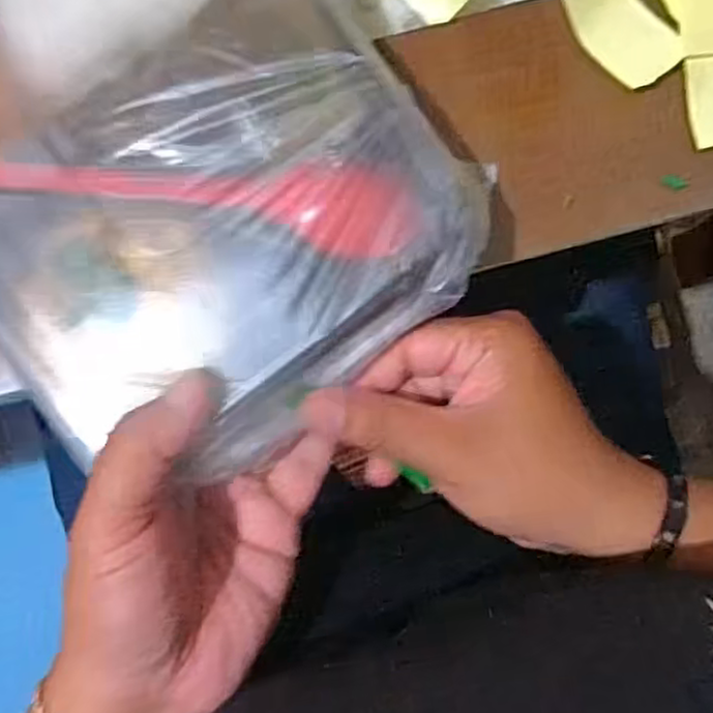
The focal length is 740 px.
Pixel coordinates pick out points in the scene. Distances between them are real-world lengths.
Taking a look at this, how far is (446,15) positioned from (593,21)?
2.43 inches

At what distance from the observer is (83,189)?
261 millimetres

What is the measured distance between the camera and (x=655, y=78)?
0.31 meters

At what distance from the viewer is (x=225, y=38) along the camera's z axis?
275 mm

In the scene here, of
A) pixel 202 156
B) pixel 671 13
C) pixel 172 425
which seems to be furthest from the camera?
pixel 671 13

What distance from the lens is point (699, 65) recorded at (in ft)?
1.02

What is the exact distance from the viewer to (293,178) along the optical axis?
26.5cm

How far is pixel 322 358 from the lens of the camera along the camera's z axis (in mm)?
261

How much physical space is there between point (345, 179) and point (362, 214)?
0.01 metres

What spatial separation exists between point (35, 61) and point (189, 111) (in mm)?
59

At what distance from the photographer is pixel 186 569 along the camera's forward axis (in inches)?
10.21

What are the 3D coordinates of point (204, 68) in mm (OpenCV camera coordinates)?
(-54, -103, 273)

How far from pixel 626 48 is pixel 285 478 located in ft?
0.74

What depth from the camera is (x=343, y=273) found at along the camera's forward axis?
0.26 meters

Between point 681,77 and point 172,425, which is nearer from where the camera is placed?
point 172,425

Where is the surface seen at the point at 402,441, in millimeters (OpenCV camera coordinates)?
(17, 31, 268)

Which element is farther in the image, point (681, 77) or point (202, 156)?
point (681, 77)

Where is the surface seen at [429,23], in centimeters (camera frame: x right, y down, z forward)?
(3.2, -14.0, 31.8)

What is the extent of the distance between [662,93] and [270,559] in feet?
0.82

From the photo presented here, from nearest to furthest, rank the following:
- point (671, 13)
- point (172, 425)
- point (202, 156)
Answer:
point (172, 425)
point (202, 156)
point (671, 13)

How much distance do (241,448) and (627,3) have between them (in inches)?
9.56

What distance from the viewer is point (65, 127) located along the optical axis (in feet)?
0.88
